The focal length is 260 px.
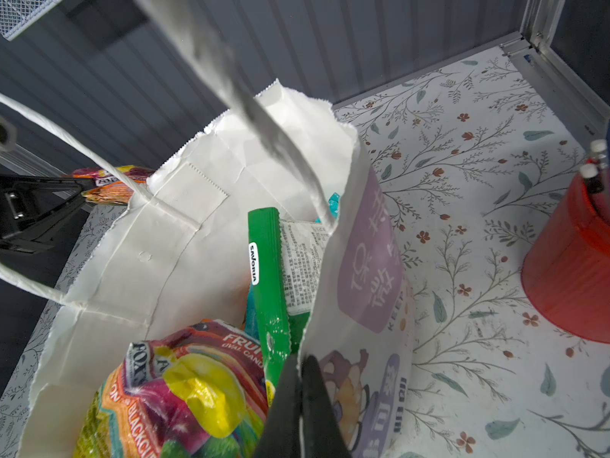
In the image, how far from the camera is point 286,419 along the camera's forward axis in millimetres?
65

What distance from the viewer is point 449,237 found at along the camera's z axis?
0.343 meters

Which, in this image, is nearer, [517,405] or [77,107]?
[517,405]

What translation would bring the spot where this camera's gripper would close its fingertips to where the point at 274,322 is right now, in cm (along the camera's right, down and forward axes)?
(-1.4, -0.3, 3.8)

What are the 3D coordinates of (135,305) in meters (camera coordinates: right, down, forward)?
(-0.134, 0.057, 0.202)

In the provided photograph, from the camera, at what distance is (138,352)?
0.502 feet

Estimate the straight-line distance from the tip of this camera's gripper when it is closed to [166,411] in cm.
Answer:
8.5

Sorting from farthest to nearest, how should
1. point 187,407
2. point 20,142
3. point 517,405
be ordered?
point 20,142, point 517,405, point 187,407

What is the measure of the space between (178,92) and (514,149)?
24.94 inches

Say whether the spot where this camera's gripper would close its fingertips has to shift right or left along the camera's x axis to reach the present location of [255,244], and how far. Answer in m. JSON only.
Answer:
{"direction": "left", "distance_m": 0.026}

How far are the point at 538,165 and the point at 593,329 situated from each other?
0.201 meters

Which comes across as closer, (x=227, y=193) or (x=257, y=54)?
(x=227, y=193)

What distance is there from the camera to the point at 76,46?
47.8cm

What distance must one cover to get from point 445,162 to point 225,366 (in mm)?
397

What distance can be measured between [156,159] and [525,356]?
84.5 centimetres

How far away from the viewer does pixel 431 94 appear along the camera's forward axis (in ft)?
1.530

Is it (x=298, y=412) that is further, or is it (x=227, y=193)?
(x=227, y=193)

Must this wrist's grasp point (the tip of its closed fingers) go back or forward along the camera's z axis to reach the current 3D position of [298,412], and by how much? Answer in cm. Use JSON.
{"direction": "back", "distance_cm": 2.6}

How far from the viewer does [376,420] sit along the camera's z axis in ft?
0.492

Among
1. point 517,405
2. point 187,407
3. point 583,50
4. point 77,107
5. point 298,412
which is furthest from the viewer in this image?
point 77,107

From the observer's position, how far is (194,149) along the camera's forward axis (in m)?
0.189

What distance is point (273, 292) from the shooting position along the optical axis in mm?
138

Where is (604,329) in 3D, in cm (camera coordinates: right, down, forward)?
(25.6, 8.0, 22.5)

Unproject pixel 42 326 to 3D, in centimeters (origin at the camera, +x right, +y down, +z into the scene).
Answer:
(-63.4, 22.0, 61.1)

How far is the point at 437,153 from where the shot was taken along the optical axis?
0.408m

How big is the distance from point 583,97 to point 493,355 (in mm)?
391
